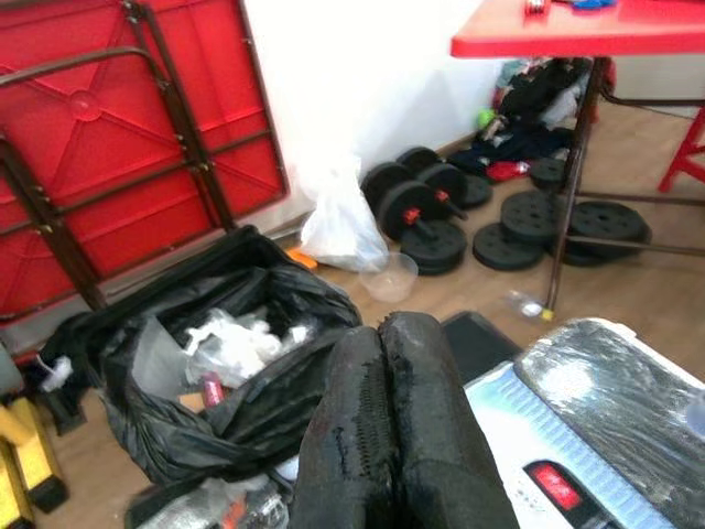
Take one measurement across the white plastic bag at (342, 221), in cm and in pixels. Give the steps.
Real size ~ 33.4 cm
Edges: (340, 157), (345, 268)
Size in pixels = sqrt((345 - 340)**2 + (268 - 157)**2) = 111 px
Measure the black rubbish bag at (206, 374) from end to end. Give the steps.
Real size ~ 49.7 cm
Edges: (110, 425), (348, 299)
Size in pixels = sqrt((348 - 110)**2 + (425 - 299)**2) = 269 px
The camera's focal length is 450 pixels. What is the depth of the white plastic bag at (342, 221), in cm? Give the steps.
Distance = focal length * real size / size in pixels = 450 * 33.4 / 111 = 135.4 cm
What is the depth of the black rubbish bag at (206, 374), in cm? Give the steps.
Distance = focal length * real size / size in pixels = 450 * 49.7 / 269 = 83.1 cm
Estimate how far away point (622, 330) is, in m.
0.356
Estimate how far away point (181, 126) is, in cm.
108.2
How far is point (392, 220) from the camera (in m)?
1.367
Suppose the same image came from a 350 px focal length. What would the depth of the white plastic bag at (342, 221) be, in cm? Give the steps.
Distance = focal length * real size / size in pixels = 350 * 33.4 / 111 = 105.3 cm
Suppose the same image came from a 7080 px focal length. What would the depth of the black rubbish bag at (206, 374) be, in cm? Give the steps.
Distance = focal length * real size / size in pixels = 7080 * 49.7 / 269 = 1308.1 cm
